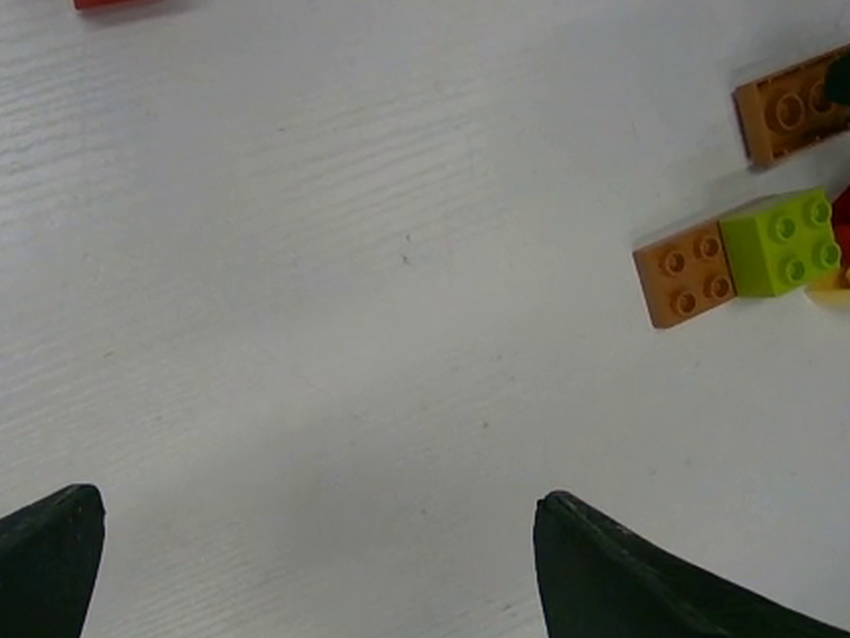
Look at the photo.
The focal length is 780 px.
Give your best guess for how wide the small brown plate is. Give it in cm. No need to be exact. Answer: roughly 3 centimetres
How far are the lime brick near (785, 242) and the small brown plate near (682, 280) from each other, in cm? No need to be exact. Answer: Just about 4 centimetres.
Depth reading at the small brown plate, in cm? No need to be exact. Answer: Its depth is about 29 centimetres.
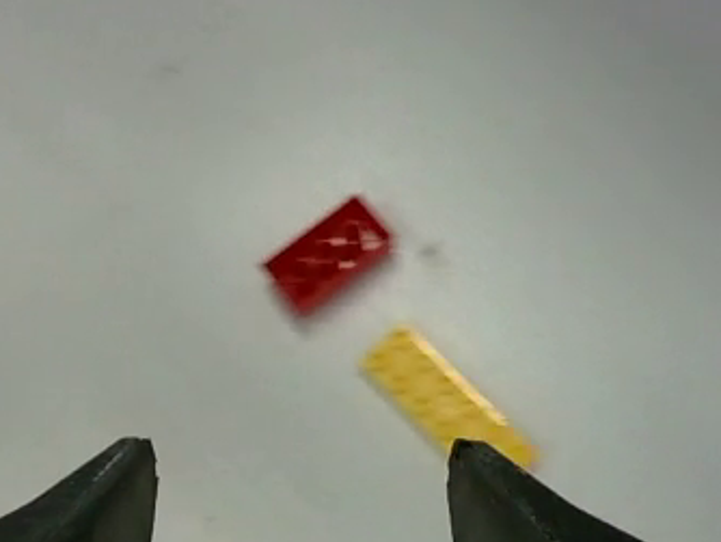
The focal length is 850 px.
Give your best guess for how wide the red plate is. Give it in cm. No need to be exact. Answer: roughly 4 centimetres
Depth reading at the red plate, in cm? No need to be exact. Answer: Its depth is about 44 centimetres.
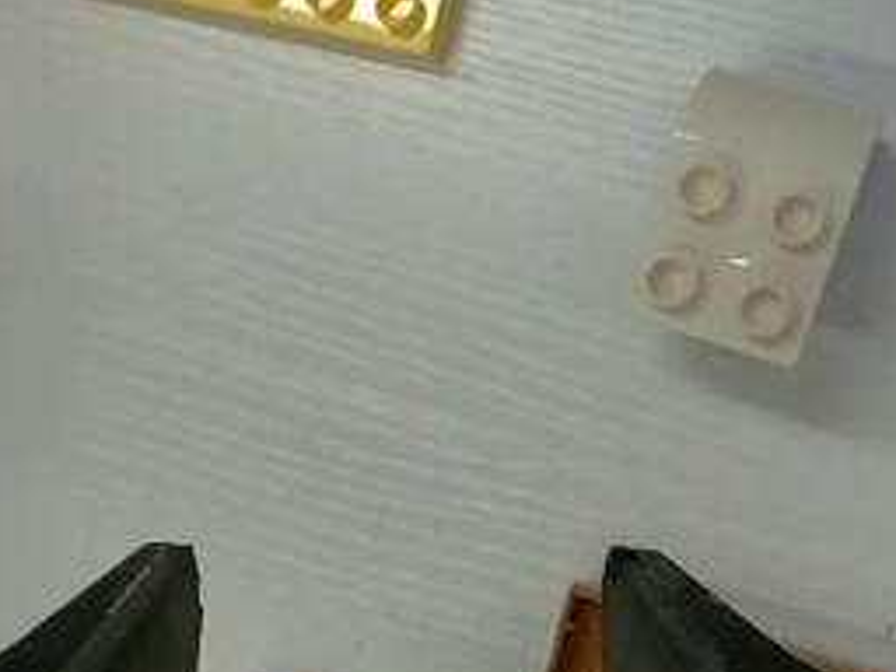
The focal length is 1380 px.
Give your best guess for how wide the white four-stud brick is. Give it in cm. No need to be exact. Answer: roughly 3 centimetres
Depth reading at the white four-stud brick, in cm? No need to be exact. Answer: Its depth is about 23 centimetres.
